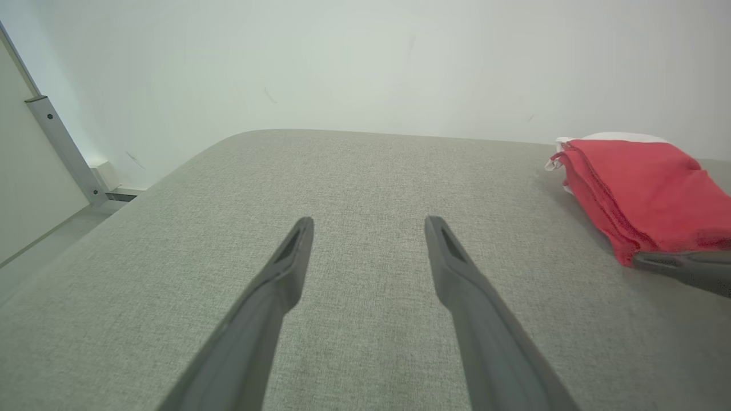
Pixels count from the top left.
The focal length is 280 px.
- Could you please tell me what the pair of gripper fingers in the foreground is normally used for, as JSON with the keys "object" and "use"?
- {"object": "gripper fingers", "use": "grasping and holding objects"}
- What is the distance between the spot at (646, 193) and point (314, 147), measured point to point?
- 39.0 centimeters
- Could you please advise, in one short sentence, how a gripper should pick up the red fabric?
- Please pinch the fabric gently and lift it slowly so that its folds stay in place.
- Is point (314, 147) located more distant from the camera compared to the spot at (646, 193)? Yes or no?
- yes
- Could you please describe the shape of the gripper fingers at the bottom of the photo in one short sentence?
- They are long and narrow, tapering towards rounded tips.
